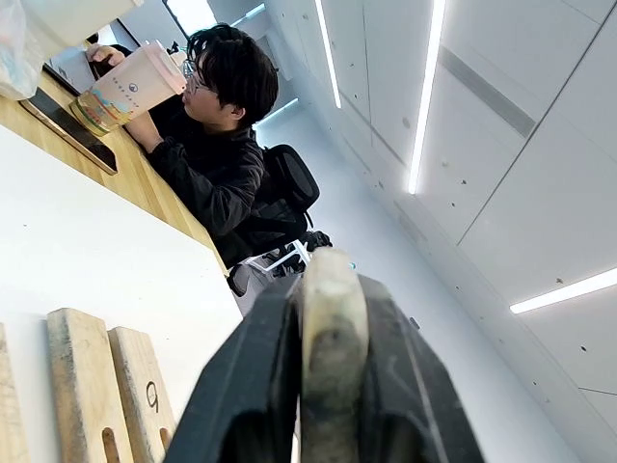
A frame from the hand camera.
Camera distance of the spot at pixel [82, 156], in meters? 0.446 m
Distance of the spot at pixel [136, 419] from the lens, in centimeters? 22.4 cm
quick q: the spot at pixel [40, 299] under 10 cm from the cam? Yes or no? no
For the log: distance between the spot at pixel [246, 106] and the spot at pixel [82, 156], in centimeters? 48.7 cm
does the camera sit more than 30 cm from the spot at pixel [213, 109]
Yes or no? yes
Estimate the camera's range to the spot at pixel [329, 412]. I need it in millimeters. 63 mm
